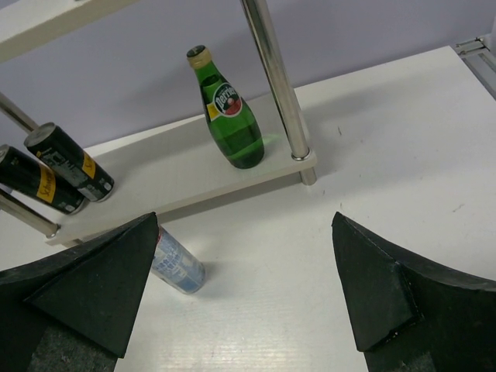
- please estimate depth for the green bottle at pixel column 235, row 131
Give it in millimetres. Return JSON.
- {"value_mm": 418}
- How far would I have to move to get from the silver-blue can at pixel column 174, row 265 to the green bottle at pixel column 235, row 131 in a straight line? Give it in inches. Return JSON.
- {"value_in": 7.7}
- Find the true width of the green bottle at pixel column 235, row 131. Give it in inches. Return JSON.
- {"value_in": 2.2}
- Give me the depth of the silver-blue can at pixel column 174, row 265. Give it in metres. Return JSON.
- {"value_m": 0.392}
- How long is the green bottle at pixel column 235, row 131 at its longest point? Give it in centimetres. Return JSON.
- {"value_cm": 18.6}
